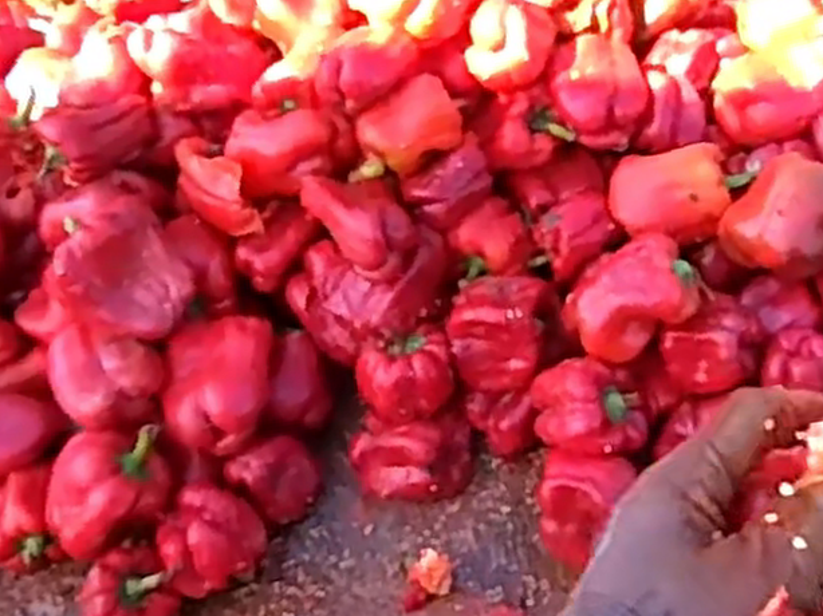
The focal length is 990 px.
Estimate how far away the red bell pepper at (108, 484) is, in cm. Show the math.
Opposite edges: (89, 431), (89, 560)
Actual span ≈ 9.3 cm
Span in pixels = 560 − 431 = 129 px
Distance = focal length × actual span / span in pixels = 990 × 9.3 / 129 = 71.4 cm
